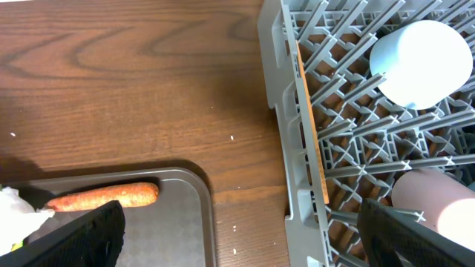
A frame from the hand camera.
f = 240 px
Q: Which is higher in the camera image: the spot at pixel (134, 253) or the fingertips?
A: the fingertips
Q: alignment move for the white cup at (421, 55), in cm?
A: right 22.2 cm / up 3.6 cm
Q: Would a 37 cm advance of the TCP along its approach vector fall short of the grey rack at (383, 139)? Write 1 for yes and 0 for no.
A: 0
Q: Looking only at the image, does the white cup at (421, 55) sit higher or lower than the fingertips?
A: higher
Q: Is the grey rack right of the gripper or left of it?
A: right
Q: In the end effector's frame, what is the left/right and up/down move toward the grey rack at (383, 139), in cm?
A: right 21.2 cm / down 8.2 cm
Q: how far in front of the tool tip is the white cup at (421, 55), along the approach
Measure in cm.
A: 22.9 cm
